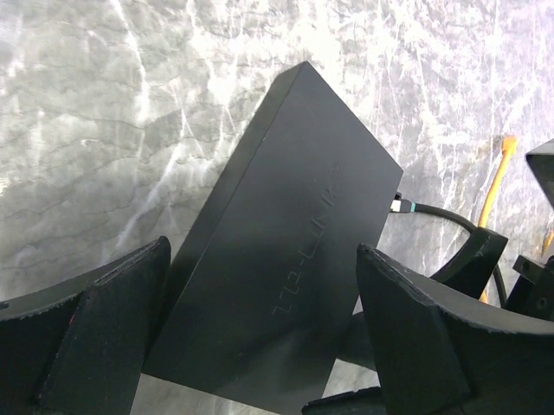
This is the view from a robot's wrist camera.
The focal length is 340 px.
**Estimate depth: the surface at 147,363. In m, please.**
approx. 0.123 meters

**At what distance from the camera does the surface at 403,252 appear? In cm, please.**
approx. 26.2 centimeters

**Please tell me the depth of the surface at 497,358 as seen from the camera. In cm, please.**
approx. 5.5 centimeters

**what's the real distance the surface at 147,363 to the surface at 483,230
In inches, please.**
approx. 7.3 inches

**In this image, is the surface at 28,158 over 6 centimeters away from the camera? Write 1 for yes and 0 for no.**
1

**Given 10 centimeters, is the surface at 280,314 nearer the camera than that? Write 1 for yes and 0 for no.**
0

